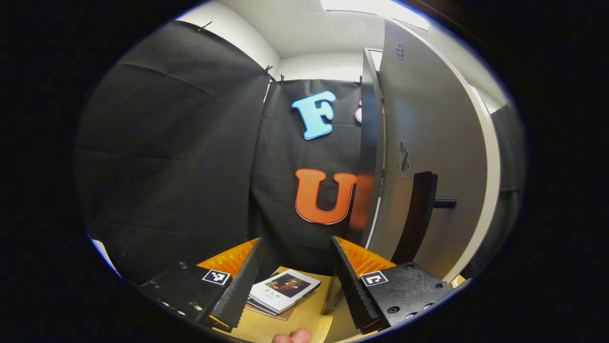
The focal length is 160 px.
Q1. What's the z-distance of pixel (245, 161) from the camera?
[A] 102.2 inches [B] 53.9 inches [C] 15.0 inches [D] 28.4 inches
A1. [D]

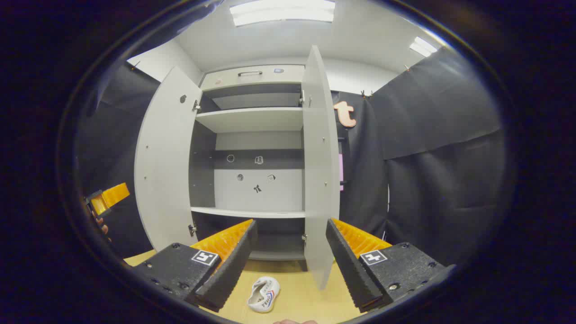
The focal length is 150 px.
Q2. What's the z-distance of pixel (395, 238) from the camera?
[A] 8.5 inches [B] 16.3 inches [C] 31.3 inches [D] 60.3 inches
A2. [C]

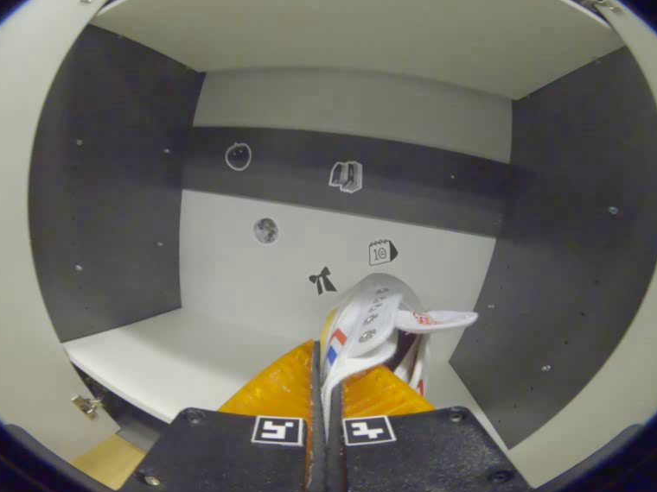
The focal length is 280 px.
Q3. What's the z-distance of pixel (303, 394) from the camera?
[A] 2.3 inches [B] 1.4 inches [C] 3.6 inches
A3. [C]

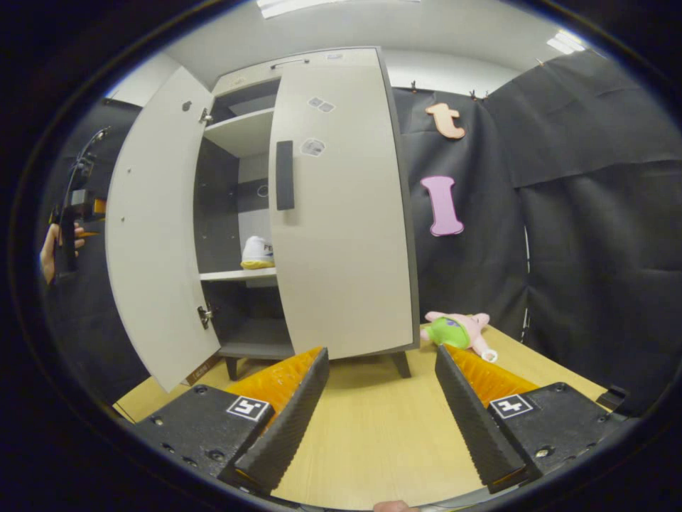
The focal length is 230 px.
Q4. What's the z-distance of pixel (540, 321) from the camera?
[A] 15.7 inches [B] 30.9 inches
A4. [B]

